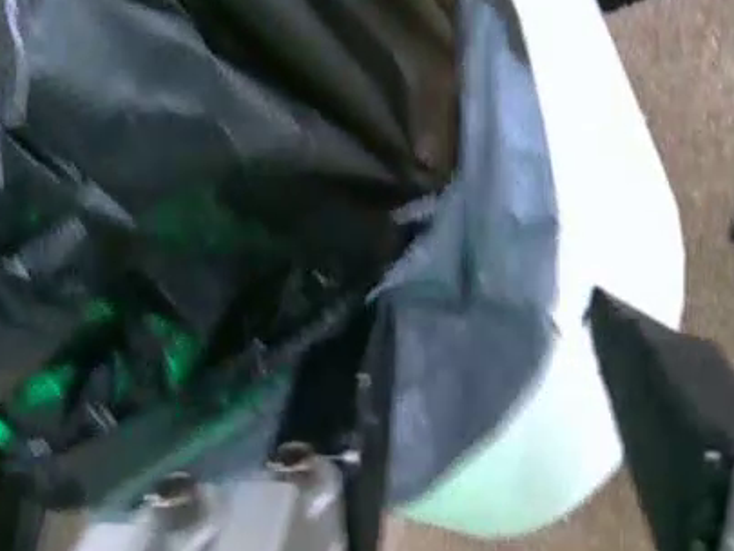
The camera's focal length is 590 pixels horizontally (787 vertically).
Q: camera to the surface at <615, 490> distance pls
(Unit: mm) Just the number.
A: 353
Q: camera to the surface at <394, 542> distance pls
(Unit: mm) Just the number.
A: 426
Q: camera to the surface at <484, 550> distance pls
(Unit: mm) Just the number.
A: 385
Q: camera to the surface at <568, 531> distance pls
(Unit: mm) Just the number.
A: 359
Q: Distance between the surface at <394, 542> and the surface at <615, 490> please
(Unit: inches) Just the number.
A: 6.4
